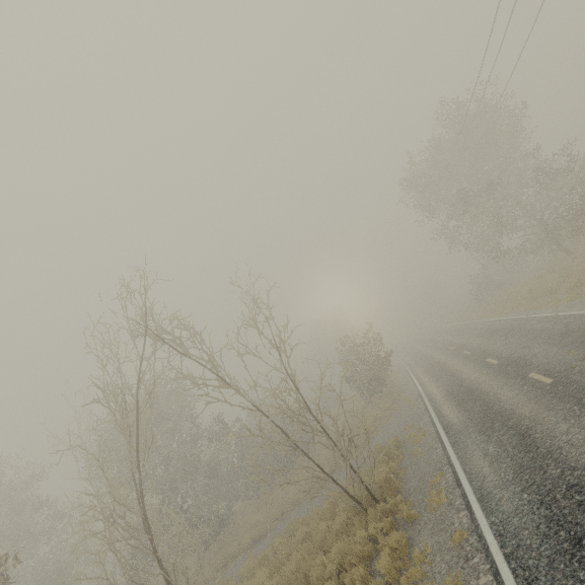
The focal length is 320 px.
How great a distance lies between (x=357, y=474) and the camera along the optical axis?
34.1 feet

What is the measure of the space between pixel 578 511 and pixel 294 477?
19.6 m

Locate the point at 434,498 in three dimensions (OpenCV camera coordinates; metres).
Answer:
(3.77, 5.49, 8.57)

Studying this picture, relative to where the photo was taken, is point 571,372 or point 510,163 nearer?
point 571,372

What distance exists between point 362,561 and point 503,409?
607 cm

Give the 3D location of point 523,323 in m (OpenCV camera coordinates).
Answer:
(12.35, 1.63, 17.18)

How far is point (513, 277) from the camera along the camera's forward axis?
32613 mm

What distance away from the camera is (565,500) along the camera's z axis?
18.5ft

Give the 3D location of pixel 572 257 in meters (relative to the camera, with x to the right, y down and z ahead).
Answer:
(18.24, -2.26, 20.88)

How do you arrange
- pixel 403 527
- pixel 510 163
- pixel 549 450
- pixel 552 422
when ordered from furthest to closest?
1. pixel 510 163
2. pixel 403 527
3. pixel 552 422
4. pixel 549 450

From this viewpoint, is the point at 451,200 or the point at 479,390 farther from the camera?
the point at 451,200

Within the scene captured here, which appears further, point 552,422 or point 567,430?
point 552,422

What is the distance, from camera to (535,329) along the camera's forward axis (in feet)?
48.4

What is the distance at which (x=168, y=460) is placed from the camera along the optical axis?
19.9 metres

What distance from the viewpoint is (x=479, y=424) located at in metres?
10.4

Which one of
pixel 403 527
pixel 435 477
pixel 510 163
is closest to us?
pixel 403 527

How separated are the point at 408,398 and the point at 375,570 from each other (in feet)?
44.5

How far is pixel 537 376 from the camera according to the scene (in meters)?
10.4

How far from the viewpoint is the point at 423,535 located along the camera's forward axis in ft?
26.0

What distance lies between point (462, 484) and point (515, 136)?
25580 mm

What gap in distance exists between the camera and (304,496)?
1871 cm

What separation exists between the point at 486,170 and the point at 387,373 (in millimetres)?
18632
